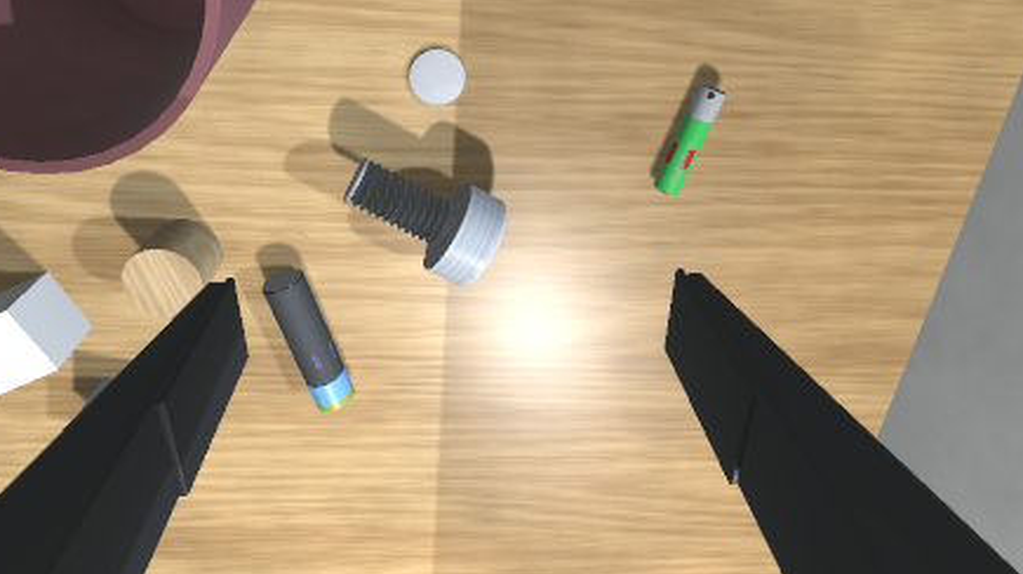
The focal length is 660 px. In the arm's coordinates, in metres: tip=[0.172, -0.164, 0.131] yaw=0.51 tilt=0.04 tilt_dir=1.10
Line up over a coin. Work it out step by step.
Coin: at (438, 76)
Where the gripper would land: (437, 83)
Offset right in the picture ≈ 0.001 m
Offset up in the picture ≈ 0.002 m
Picture right, in the arm's axes = (cos(yaw), sin(yaw)) = (cos(0.51), sin(0.51)) = (0.873, 0.488)
Picture up, in the arm's axes = (-sin(yaw), cos(yaw)) = (-0.488, 0.873)
Move = offset right × picture right + offset up × picture up = 0.001 × (0.873, 0.488) + 0.002 × (-0.488, 0.873) = (0.000, 0.002) m
New position = tip + move = (0.172, -0.164) + (0.000, 0.002) = (0.172, -0.162) m
Distance to move = √(0.000² + 0.002²) = 0.002 m
Lined up before moving (within 0.02 m)? 0.002 < 0.02, so yes
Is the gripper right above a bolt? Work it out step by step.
Bolt: at (433, 219)
Where the gripper would land: (437, 83)
Offset right in the picture ≈ -0.003 m
Offset up in the picture ≈ -0.046 m
Picture right, in the arm's axes = (cos(yaw), sin(yaw)) = (cos(0.51), sin(0.51)) = (0.873, 0.488)
Picture up, in the arm's axes = (-sin(yaw), cos(yaw)) = (-0.488, 0.873)
Move = offset right × picture right + offset up × picture up = -0.003 × (0.873, 0.488) + (-0.046) × (-0.488, 0.873) = (0.020, -0.042) m
New position = tip + move = (0.172, -0.164) + (0.020, -0.042) = (0.192, -0.206) m
Distance to move = √(0.020² + (-0.042)²) = 0.047 m
Lined up (within 0.02 m)? 0.047 ≥ 0.02, so no
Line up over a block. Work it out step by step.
Block: at (19, 335)
Where the gripper would land: (437, 83)
Offset right in the picture ≈ -0.165 m
Offset up in the picture ≈ -0.089 m
Picture right, in the arm's axes = (cos(yaw), sin(yaw)) = (cos(0.51), sin(0.51)) = (0.873, 0.488)
Picture up, in the arm's axes = (-sin(yaw), cos(yaw)) = (-0.488, 0.873)
Move = offset right × picture right + offset up × picture up = -0.165 × (0.873, 0.488) + (-0.089) × (-0.488, 0.873) = (-0.101, -0.158) m
New position = tip + move = (0.172, -0.164) + (-0.101, -0.158) = (0.071, -0.322) m
Distance to move = √((-0.101)² + (-0.158)²) = 0.188 m
Lined up before moving (within 0.02 m)? 0.188 ≥ 0.02, so no
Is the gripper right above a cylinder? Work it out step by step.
Cylinder: at (172, 267)
Where the gripper would land: (437, 83)
Offset right in the picture ≈ -0.103 m
Offset up in the picture ≈ -0.063 m
Picture right, in the arm's axes = (cos(yaw), sin(yaw)) = (cos(0.51), sin(0.51)) = (0.873, 0.488)
Picture up, in the arm's axes = (-sin(yaw), cos(yaw)) = (-0.488, 0.873)
Move = offset right × picture right + offset up × picture up = -0.103 × (0.873, 0.488) + (-0.063) × (-0.488, 0.873) = (-0.059, -0.105) m
New position = tip + move = (0.172, -0.164) + (-0.059, -0.105) = (0.113, -0.269) m
Distance to move = √((-0.059)² + (-0.105)²) = 0.120 m
Lined up (within 0.02 m)? 0.120 ≥ 0.02, so no
